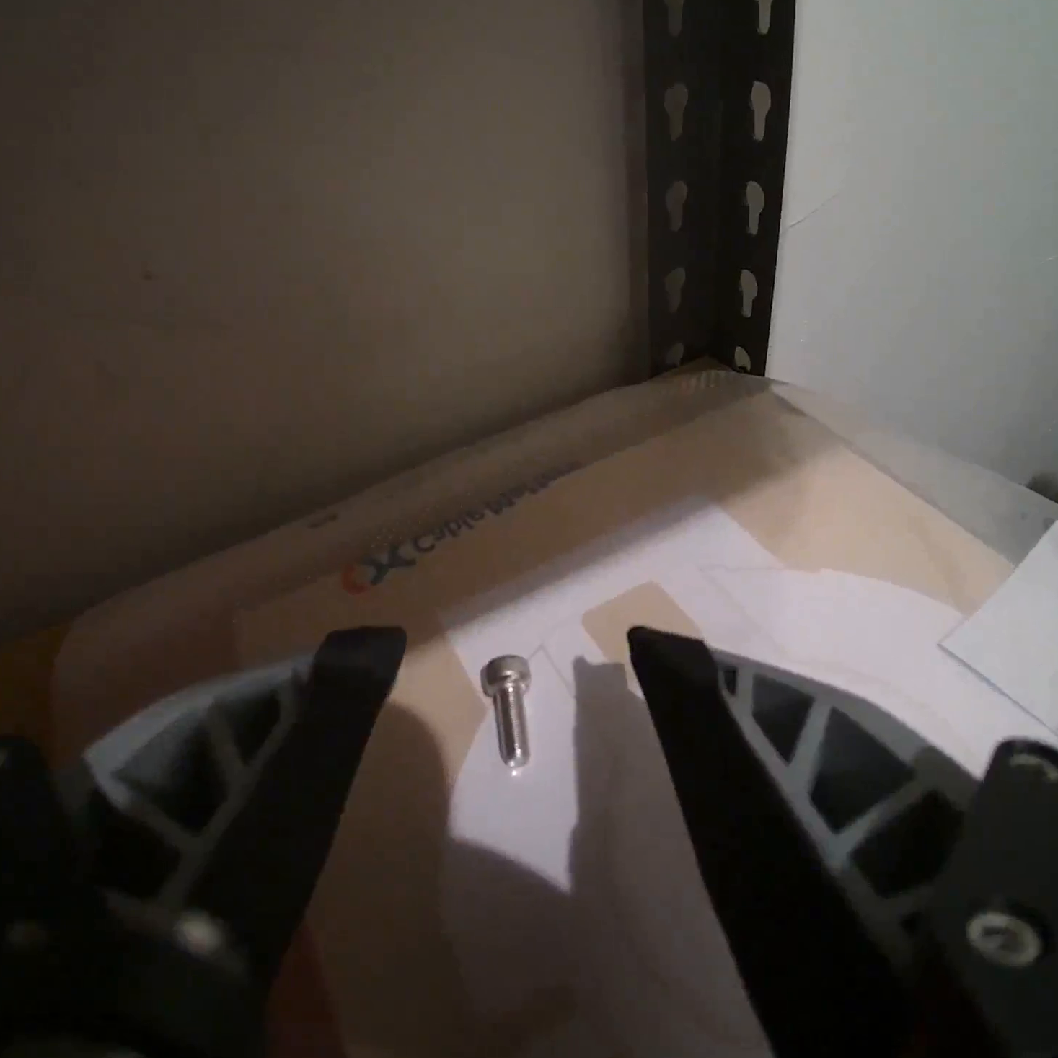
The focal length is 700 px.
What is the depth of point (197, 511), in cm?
26.4
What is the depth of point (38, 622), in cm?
25.3
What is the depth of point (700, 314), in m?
0.309
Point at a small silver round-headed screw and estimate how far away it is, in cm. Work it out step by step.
Pixel: (510, 708)
Endpoints: (506, 655), (506, 765)
Span in the image = 765 − 655 = 110 px
Actual span ≈ 2.5 cm
Depth = focal length × actual span / span in the image = 700 × 2.5 / 110 = 15.9 cm
